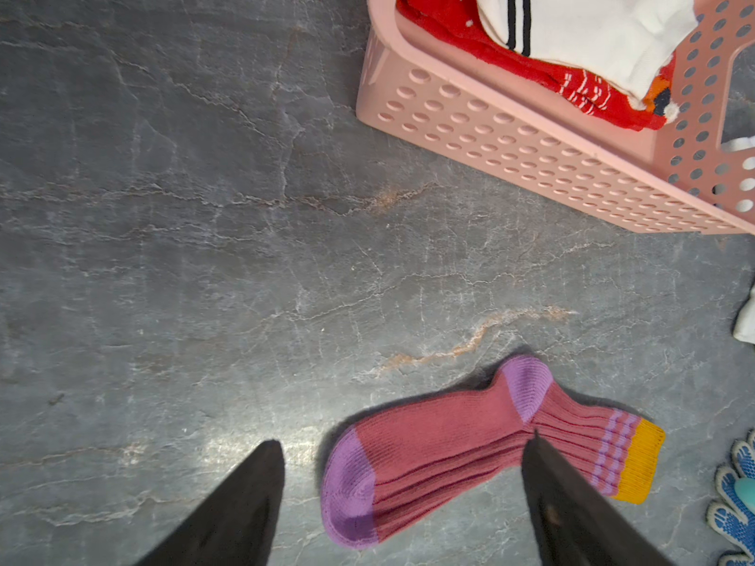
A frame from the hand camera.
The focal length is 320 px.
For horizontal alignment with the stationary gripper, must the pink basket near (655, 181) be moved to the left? yes
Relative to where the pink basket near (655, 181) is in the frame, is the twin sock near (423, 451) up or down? down
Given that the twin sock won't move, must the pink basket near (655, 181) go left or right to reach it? left
